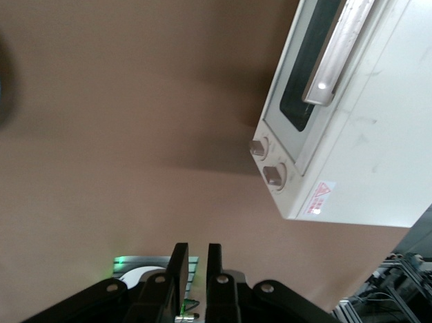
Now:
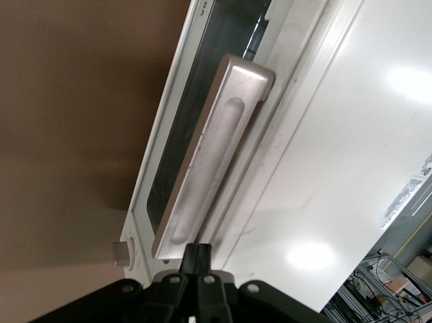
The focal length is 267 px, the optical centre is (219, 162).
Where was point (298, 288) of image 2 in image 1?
[412, 159]
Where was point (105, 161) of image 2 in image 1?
[244, 80]
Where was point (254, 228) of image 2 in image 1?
[381, 71]
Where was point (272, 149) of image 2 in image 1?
out of view
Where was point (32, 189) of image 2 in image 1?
[196, 100]
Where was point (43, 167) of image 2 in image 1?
[204, 82]
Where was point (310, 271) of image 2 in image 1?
[425, 139]
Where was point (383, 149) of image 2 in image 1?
out of view
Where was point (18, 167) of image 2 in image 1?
[190, 81]
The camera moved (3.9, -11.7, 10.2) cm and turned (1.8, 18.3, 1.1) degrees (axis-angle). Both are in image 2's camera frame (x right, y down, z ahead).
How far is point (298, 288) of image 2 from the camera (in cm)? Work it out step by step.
In image 1: (412, 159)
Lens distortion: small
Corrected for the turn = (412, 159) rotated by (-1.8, -18.3, -1.1) degrees = (303, 165)
Parallax in y = 165 - 288 = -123 px
Pixels from centre = 165 - 162 = 3 px
Depth = (focal length * move down - pixels from centre * move ahead) / parallax = (267 * (-11.7) - 3 * 10.2) / (-123) = (-3123.9 - 30.6) / (-123) = -3154.5 / (-123) = 25.6 cm
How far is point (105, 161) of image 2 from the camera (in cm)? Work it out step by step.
In image 1: (244, 80)
Lens distortion: small
Corrected for the turn = (244, 80) rotated by (-1.8, -18.3, -1.1) degrees = (156, 88)
Parallax in y = 88 - 161 = -73 px
Pixels from centre = 88 - 162 = -74 px
Depth = (focal length * move down - pixels from centre * move ahead) / parallax = (267 * (-11.7) - (-74) * 10.2) / (-73) = (-3123.9 - (-754.8)) / (-73) = -2369.1 / (-73) = 32.5 cm
